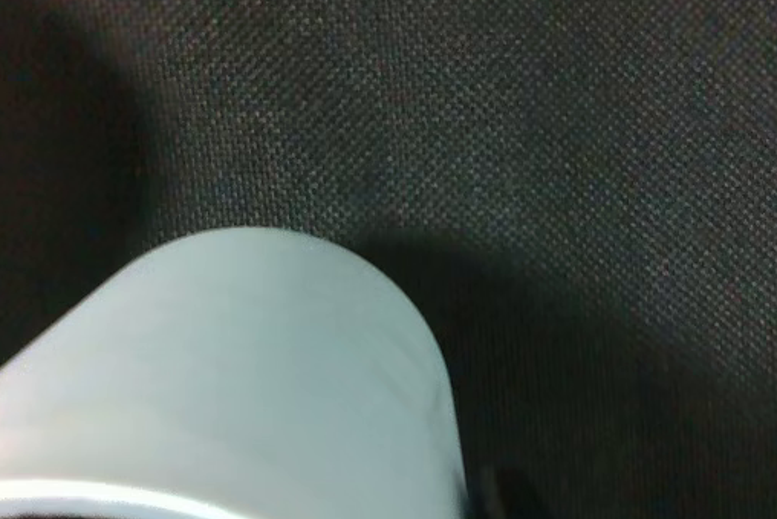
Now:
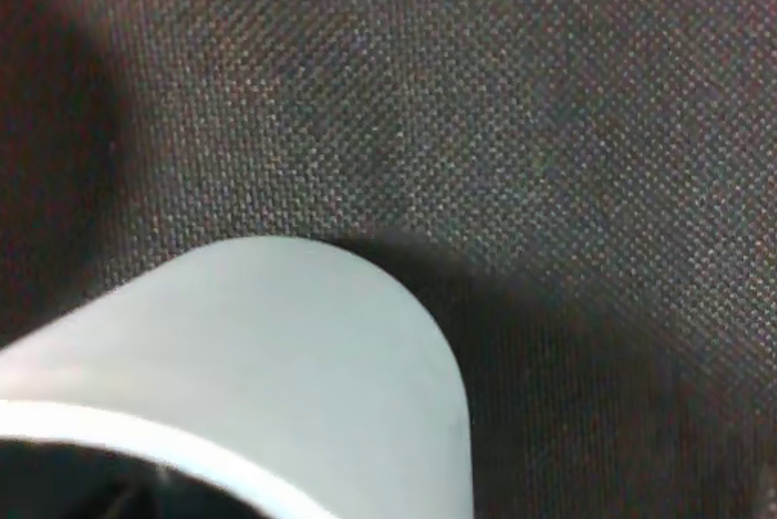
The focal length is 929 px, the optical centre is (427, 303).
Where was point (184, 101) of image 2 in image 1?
[201, 131]
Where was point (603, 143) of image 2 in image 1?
[567, 165]
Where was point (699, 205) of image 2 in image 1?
[654, 220]
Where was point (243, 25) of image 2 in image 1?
[253, 65]
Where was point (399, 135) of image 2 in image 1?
[389, 159]
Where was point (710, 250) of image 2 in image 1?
[664, 259]
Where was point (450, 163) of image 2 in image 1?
[433, 183]
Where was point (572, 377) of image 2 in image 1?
[544, 372]
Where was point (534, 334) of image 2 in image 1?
[509, 334]
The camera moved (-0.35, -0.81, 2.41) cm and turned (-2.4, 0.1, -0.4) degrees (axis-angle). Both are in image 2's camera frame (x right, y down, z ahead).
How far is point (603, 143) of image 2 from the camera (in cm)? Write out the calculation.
Same point in image 1: (567, 165)
Lens distortion: small
Without the rotation = (567, 165) rotated by (2.4, -0.1, 0.4) degrees = (567, 126)
Disparity in x = 567 - 603 = -36 px
Pixels from centre = 567 - 427 = 140 px
Depth = (focal length * move right - pixels from centre * move ahead) / disparity = (929 * (-0.35) - 140 * 2.41) / (-36) = (-325.15 - 337.4) / (-36) = -662.55 / (-36) = 18.4 cm
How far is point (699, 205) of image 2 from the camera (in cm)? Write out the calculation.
Same point in image 1: (654, 220)
Lens distortion: small
Without the rotation = (654, 220) rotated by (2.4, -0.1, 0.4) degrees = (654, 182)
Disparity in x = 654 - 699 = -45 px
Pixels from centre = 654 - 427 = 227 px
Depth = (focal length * move right - pixels from centre * move ahead) / disparity = (929 * (-0.35) - 227 * 2.41) / (-45) = (-325.15 - 547.07) / (-45) = -872.22 / (-45) = 19.4 cm
